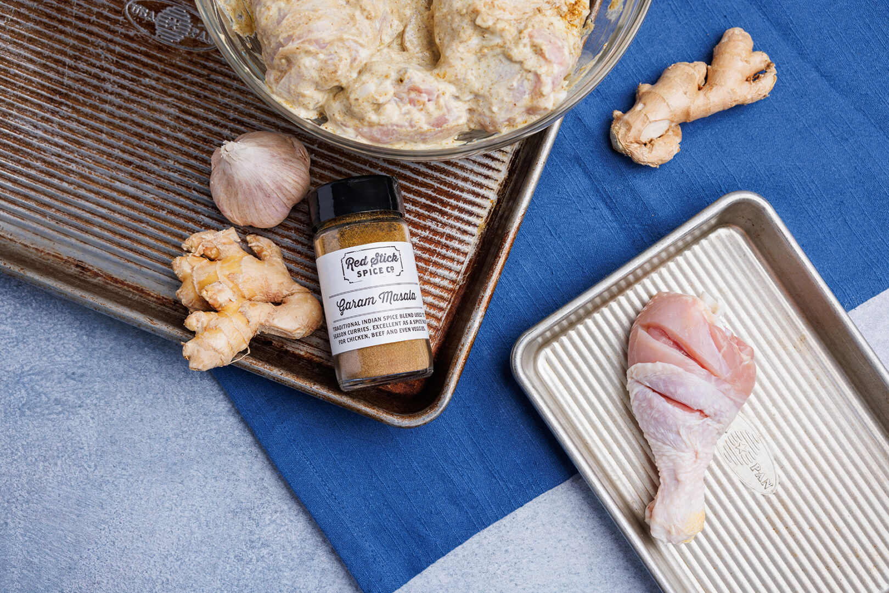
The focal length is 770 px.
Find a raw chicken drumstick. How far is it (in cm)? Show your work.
Pixel: (684, 401)
Endpoints: (678, 541), (687, 296)
Apparent span = sqrt((687 - 678)^2 + (541 - 296)^2) = 245 px
Actual span: about 14.1 cm
Depth = focal length * actual span / apparent span = 770 * 14.1 / 245 = 44.3 cm
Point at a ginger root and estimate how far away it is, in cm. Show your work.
Pixel: (691, 99)
Endpoints: (614, 148), (762, 52)
Apparent span = sqrt((762 - 614)^2 + (148 - 52)^2) = 176 px
Actual span: about 10.6 cm
Depth = focal length * actual span / apparent span = 770 * 10.6 / 176 = 46.4 cm
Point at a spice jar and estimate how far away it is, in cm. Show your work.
Pixel: (368, 282)
Endpoints: (350, 177), (388, 382)
Apparent span = sqrt((388 - 350)^2 + (382 - 177)^2) = 208 px
Actual span: about 10.6 cm
Depth = focal length * actual span / apparent span = 770 * 10.6 / 208 = 39.2 cm
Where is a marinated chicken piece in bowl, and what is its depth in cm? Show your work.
Pixel: (397, 105)
Endpoints: (327, 103), (466, 108)
Apparent span = sqrt((466 - 327)^2 + (108 - 103)^2) = 139 px
Actual span: about 6.3 cm
Depth = focal length * actual span / apparent span = 770 * 6.3 / 139 = 34.9 cm
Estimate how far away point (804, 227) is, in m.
0.482
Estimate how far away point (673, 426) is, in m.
0.435
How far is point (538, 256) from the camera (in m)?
0.472
